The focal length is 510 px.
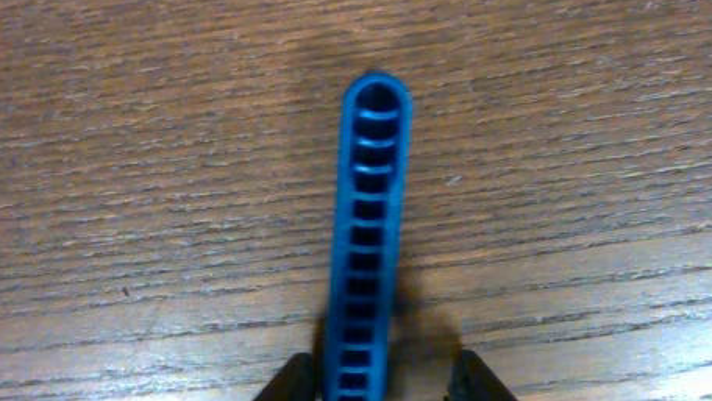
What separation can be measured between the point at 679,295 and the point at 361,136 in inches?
2.55

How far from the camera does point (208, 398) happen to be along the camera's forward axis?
0.104 metres

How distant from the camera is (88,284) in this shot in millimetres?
103

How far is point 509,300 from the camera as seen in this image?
0.304 feet

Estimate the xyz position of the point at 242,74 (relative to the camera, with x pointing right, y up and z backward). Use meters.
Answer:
(-0.020, 0.022, -0.091)

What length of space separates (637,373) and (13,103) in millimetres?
128

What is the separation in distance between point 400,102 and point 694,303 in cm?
6.5

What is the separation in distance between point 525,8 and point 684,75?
0.029 metres

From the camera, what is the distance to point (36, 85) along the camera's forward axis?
0.317ft

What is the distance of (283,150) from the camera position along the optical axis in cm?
9.3

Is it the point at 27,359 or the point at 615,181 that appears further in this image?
the point at 27,359

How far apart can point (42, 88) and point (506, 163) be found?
0.086 metres

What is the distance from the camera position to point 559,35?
83 millimetres

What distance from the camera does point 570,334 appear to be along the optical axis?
0.092 metres

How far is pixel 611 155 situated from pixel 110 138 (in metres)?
0.091

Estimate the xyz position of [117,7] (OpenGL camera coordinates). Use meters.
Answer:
(-0.042, 0.034, -0.092)

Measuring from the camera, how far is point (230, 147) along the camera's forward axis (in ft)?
0.309

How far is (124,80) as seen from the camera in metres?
0.094

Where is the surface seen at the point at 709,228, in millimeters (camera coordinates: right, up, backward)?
(63, -5, -86)

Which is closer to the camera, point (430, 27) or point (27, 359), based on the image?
point (430, 27)
